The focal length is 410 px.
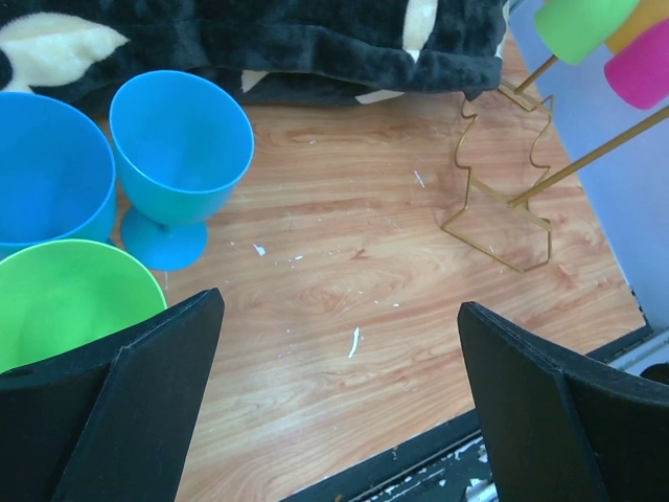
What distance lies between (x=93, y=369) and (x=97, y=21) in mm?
285

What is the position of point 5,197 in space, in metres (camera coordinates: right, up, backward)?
(-0.208, 0.036, -0.250)

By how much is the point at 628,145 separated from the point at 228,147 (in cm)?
76.3

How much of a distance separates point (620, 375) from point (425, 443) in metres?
0.396

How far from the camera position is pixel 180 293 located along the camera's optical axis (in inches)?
14.52

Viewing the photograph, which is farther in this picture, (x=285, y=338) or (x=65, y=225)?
(x=285, y=338)

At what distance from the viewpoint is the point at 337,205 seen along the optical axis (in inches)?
18.83

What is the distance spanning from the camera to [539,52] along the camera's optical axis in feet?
2.746

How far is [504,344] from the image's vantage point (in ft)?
0.349

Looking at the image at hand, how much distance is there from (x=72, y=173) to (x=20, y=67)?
0.069 meters

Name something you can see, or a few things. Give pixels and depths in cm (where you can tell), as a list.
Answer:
- blue glass [180, 136]
- green glass [74, 298]
- table [345, 261]: 45.8 cm

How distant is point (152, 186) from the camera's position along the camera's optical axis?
0.743 feet

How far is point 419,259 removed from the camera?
506 mm

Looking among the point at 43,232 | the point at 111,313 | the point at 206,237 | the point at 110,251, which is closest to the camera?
the point at 110,251

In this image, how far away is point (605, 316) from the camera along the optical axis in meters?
0.638

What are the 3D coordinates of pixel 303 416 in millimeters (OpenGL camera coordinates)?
(-35, -151, -380)

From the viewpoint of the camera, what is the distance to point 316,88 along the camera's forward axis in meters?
0.427

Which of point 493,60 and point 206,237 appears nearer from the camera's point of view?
point 206,237
